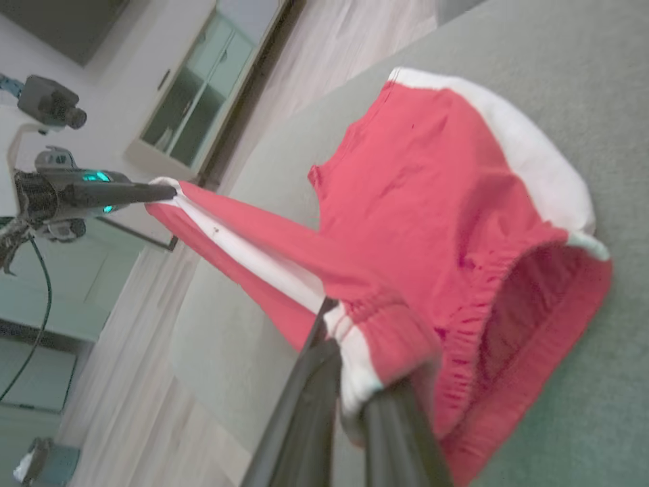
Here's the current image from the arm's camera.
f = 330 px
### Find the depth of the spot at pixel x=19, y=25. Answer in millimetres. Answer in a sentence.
The spot at pixel x=19, y=25 sits about 1787 mm away.

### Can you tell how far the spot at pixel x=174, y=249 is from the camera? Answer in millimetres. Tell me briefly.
2324 mm.

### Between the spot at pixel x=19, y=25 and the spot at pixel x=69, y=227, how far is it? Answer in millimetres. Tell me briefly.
Straight line: 2264 mm.

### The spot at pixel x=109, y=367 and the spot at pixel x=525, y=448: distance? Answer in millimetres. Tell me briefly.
Roughly 2794 mm.

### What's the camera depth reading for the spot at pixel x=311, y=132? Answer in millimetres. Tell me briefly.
About 483 mm from the camera.

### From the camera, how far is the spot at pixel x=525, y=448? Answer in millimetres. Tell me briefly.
Maybe 142 mm.

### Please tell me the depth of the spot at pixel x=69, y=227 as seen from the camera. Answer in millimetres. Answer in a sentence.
The camera is 317 mm from the spot at pixel x=69, y=227.

